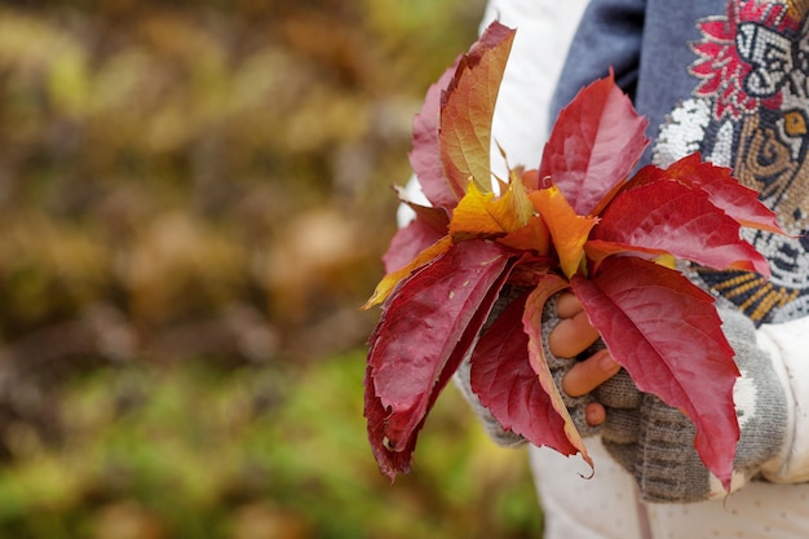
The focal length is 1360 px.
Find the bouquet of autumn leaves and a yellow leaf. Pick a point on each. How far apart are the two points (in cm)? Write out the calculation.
Bouquet of autumn leaves: pixel (551, 259), depth: about 69.9 cm
Yellow leaf: pixel (564, 228), depth: about 66.4 cm
Gap across the image: about 1.5 cm
Depth gap = 69.9 - 66.4 = 3.5 cm
Straight-line distance = sqrt(gap across the image^2 + depth gap^2) = sqrt(1.5^2 + 3.5^2) = 3.8 cm
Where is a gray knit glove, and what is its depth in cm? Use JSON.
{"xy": [673, 433], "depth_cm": 71.6}
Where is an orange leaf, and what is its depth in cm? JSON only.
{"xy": [473, 109], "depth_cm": 68.0}
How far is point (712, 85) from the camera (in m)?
0.782
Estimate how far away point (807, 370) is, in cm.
74.4
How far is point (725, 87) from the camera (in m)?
0.778
